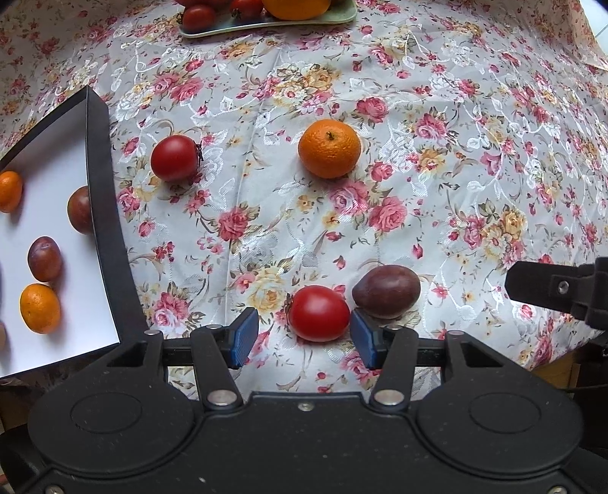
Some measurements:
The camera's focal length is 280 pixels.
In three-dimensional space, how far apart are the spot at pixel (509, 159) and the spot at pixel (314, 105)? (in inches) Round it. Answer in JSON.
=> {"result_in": 7}
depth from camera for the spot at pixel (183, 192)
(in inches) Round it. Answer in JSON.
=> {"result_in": 7}
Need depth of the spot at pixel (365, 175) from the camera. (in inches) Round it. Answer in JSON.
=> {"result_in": 8}
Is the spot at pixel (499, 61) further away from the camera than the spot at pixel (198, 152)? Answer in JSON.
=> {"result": true}
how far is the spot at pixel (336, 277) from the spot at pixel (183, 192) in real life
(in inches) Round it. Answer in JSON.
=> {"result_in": 5}
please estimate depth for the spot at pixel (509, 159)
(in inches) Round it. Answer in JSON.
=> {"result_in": 8}
